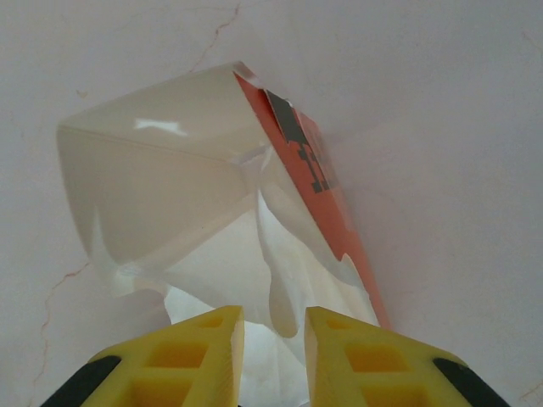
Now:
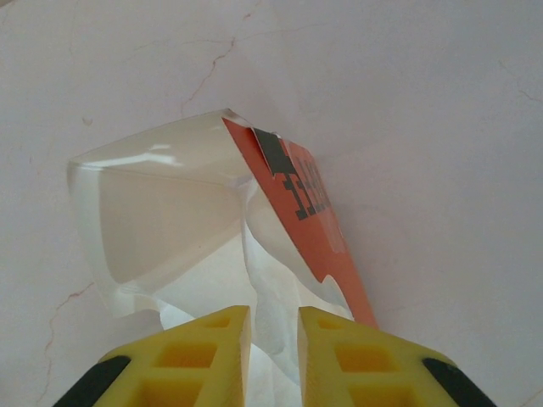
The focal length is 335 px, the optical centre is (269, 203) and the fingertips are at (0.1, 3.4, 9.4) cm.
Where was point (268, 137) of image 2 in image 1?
[281, 103]
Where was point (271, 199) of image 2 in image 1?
[287, 167]
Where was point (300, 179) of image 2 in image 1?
[313, 151]
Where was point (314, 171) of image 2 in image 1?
[323, 147]
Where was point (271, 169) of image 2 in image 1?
[285, 136]
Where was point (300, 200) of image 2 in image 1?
[315, 173]
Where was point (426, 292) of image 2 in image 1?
[433, 277]
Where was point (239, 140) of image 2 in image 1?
[253, 101]
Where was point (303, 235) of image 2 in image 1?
[320, 208]
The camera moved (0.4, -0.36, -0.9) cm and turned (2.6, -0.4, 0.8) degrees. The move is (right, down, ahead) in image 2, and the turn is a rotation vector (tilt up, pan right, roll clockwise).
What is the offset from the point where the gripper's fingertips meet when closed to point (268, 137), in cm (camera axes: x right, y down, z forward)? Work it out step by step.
In image 1: (281, 103)
Lens distortion: small
With the camera's turn undone = (281, 103) rotated by (-2.6, 0.4, -0.8) degrees = (282, 119)
Parallax in y = 119 - 137 = -18 px
Pixels from centre = 119 - 203 = -84 px
Depth = (focal length · move down - pixels from centre · move ahead) / parallax = (335 · (-0.36) - (-84) · (-0.9)) / (-18) = (-120.6 - 75.6) / (-18) = -196.2 / (-18) = 10.9 cm
Right of the camera = (x - centre x) · depth / focal length = (268 - 269) · 10.9 / 335 = 0.0 cm
Down from the camera = (y - centre y) · depth / focal length = (137 - 203) · 10.9 / 335 = -2.1 cm
Offset = (right, down, depth) - fingertips = (0.0, -2.1, 10.9) - (0.1, 3.4, 9.4) = (-0.1, -5.5, 1.5) cm
Would the fingertips close on that exact spot? no
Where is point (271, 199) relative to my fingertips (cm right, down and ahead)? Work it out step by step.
In image 1: (287, 167)
Lens distortion: small
With the camera's turn undone = (287, 167) rotated by (-2.6, 0.4, -0.8) degrees = (289, 182)
Parallax in x = 289 - 271 = 18 px
Pixels from centre = 289 - 269 = 20 px
Depth = (focal length · move right - pixels from centre · move ahead) / parallax = (335 · 0.4 - 20 · (-0.9)) / 18 = (134 - (-18)) / 18 = 152 / 18 = 8.4 cm
Right of the camera = (x - centre x) · depth / focal length = (271 - 269) · 8.4 / 335 = 0.1 cm
Down from the camera = (y - centre y) · depth / focal length = (199 - 203) · 8.4 / 335 = -0.1 cm
Offset = (right, down, depth) - fingertips = (0.1, -0.1, 8.4) - (0.1, 3.4, 9.4) = (0.0, -3.5, -1.0) cm
Would the fingertips close on that exact spot? no
